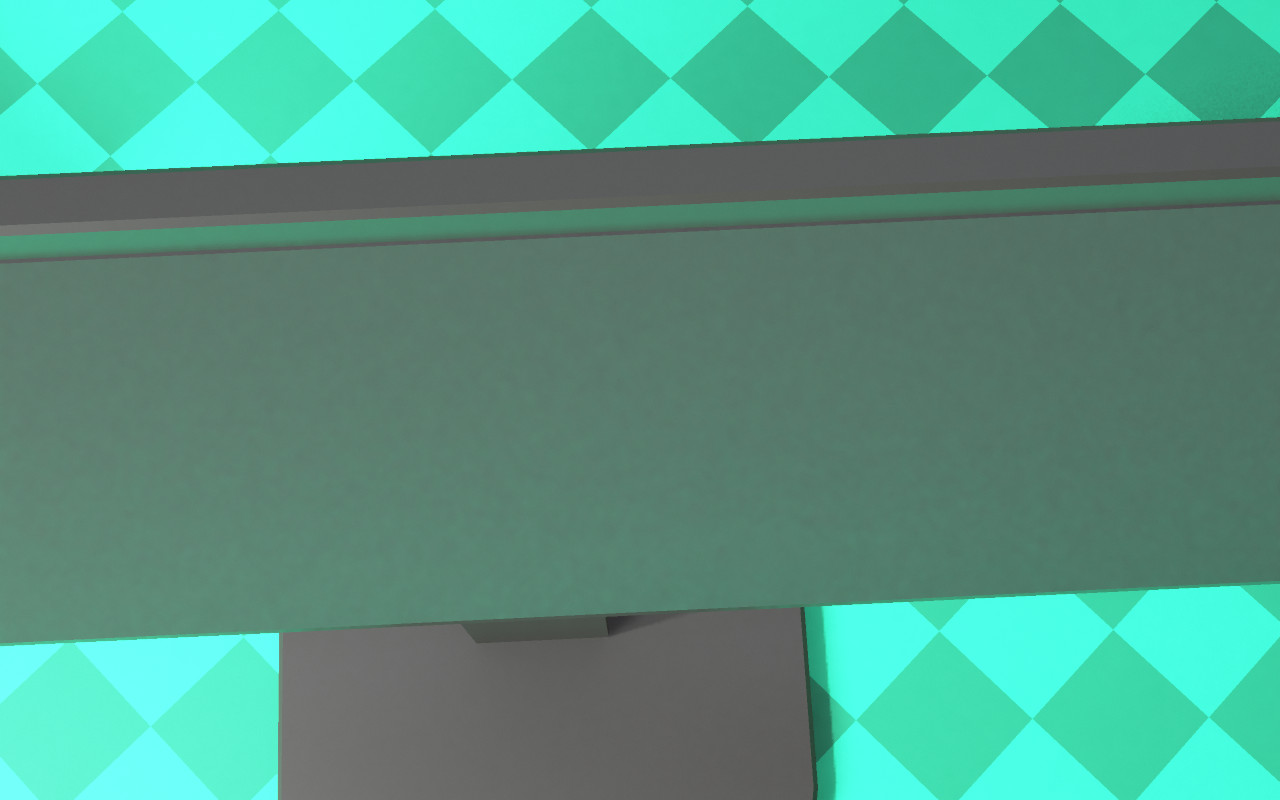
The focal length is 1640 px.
> How far back from the lens is the spot at (x=803, y=615)?
68.4 centimeters
> How far back from the lens is the spot at (x=840, y=186)?
20.1 centimeters
> How far back from the lens is the spot at (x=9, y=755)?
67.8 centimeters
> How far back from the lens is the spot at (x=144, y=757)?
67.8 centimeters
> How far back from the lens is the spot at (x=687, y=437)?
31.4 centimeters
